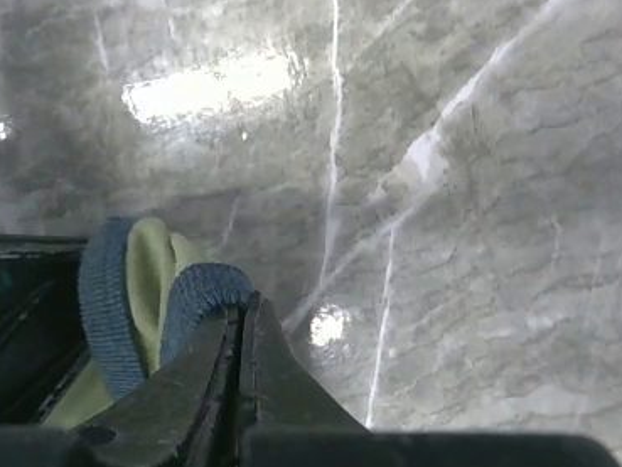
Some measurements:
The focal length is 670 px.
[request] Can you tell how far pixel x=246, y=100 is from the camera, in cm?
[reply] 20.4 cm
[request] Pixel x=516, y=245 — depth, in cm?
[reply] 20.1 cm
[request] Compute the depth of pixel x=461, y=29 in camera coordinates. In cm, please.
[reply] 18.9 cm
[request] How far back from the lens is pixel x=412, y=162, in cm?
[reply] 20.0 cm
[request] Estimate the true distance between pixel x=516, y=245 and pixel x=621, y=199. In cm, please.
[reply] 3.1 cm
